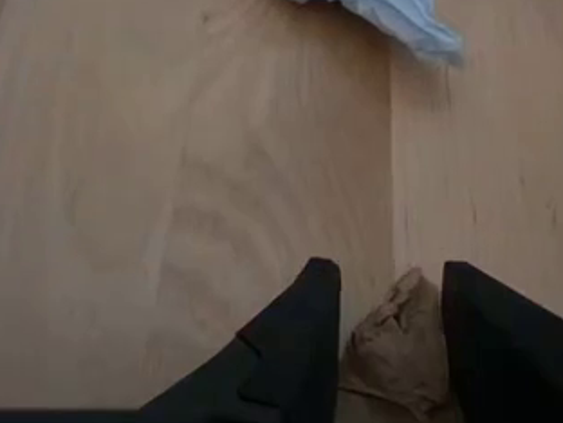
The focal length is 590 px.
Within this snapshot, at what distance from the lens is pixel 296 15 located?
0.457 ft

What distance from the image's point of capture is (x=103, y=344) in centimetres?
10.5

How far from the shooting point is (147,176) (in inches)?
4.65

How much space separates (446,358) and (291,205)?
0.042 meters

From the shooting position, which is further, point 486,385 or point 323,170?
point 323,170

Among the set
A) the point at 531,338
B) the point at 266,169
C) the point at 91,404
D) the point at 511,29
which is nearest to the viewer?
the point at 531,338

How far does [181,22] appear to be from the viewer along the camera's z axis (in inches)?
5.28

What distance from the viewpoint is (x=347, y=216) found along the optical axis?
0.392ft

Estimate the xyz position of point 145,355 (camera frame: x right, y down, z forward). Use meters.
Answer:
(-0.023, 0.025, 0.104)

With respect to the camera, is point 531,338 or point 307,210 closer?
point 531,338

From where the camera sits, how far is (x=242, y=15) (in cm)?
13.7

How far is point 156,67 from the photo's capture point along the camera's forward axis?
0.129 m

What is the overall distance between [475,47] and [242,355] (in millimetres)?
106

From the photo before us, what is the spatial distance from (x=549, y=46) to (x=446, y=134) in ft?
0.145

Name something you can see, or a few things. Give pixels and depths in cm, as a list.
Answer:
- brown paper scrap [396, 355]: 10.5 cm

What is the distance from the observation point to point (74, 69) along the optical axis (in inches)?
4.97

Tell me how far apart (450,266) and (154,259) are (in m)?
0.054

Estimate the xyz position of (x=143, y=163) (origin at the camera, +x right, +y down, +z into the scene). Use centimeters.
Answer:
(-2.7, -1.0, 11.9)
